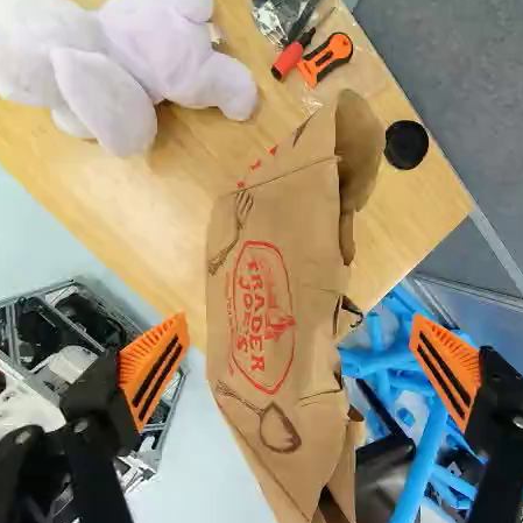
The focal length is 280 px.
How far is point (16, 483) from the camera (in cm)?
8.1
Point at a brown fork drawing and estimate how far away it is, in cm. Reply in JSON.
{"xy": [244, 199], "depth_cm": 29.5}
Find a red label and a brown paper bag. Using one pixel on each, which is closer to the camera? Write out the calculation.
Red label: pixel (260, 310), depth ≈ 35.1 cm
Brown paper bag: pixel (281, 242), depth ≈ 27.3 cm
Comparison: 27.3 < 35.1
Closer: brown paper bag
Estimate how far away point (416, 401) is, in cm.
146.3
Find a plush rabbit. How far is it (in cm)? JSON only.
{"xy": [99, 65], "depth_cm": 28.4}
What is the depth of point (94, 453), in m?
0.092
